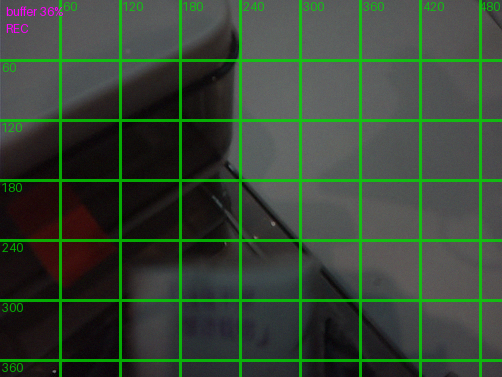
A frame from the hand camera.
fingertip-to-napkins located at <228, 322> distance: 0.1in
